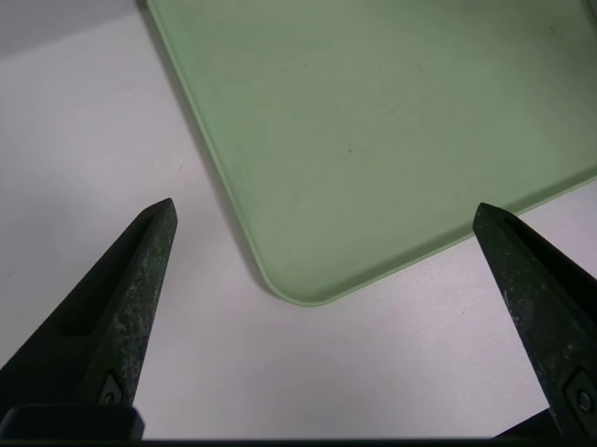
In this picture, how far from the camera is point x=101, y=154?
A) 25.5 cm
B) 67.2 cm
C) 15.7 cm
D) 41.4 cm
A
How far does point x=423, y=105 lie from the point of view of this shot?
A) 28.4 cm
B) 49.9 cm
A
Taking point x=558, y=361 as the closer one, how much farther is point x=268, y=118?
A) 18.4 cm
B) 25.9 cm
A
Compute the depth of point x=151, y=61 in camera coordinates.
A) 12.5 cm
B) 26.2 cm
B
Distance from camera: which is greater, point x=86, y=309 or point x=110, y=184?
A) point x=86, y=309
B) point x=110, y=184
B
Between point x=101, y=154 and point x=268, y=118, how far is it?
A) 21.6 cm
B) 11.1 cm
B
